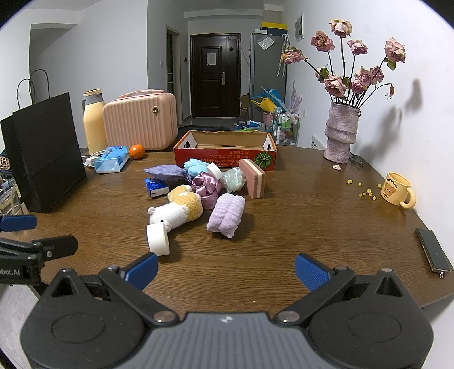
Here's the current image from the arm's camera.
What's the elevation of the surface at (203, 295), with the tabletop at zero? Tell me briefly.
The surface at (203, 295) is 0.0 cm above the tabletop.
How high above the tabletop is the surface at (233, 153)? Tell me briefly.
Measured up from the tabletop, the surface at (233, 153) is at 5.9 cm.
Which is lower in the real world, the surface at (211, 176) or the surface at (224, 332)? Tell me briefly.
Of the surface at (211, 176) and the surface at (224, 332), the surface at (211, 176) is lower.
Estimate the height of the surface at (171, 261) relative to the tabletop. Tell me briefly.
The surface at (171, 261) is 0.0 cm above the tabletop.
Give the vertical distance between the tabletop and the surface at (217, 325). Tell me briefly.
Measured up from the tabletop, the surface at (217, 325) is at 23.9 cm.
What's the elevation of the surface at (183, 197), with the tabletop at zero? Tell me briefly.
Relative to the tabletop, the height of the surface at (183, 197) is 5.7 cm.
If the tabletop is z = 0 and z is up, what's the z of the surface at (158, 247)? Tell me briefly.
Relative to the tabletop, the height of the surface at (158, 247) is 3.8 cm.
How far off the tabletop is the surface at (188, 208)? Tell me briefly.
Measured up from the tabletop, the surface at (188, 208) is at 4.5 cm.
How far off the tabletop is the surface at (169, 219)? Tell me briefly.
Measured up from the tabletop, the surface at (169, 219) is at 3.7 cm.
